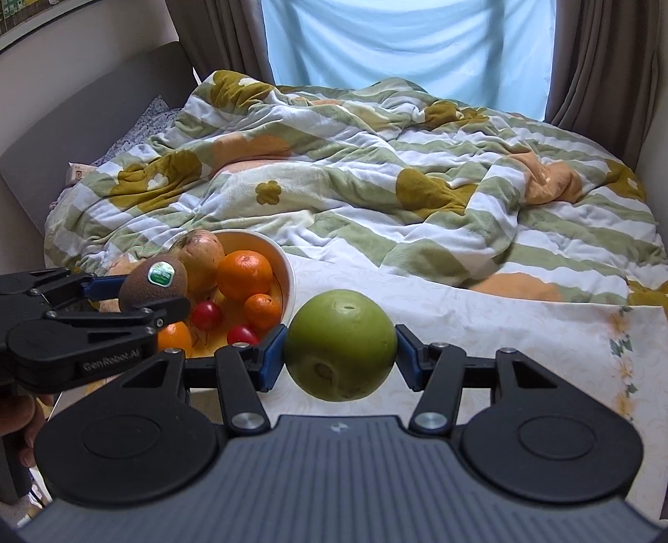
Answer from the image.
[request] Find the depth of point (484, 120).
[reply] 32.5 in
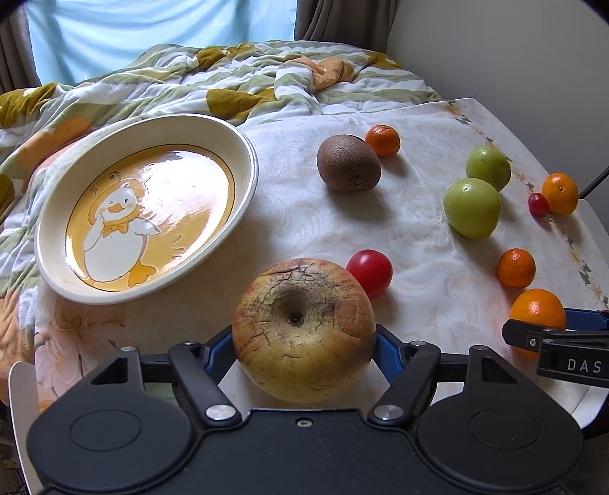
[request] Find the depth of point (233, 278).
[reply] 7.3 in
